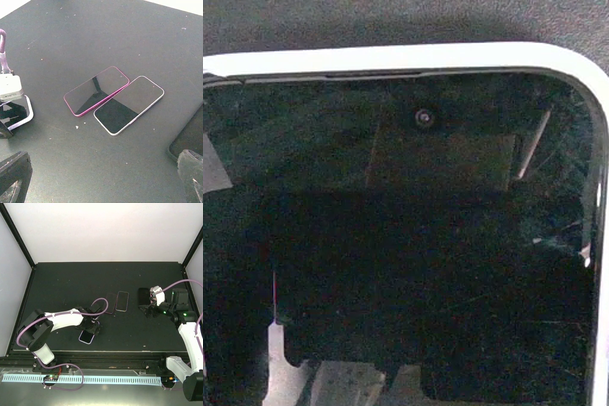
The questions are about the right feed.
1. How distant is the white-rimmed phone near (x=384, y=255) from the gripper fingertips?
1.0in
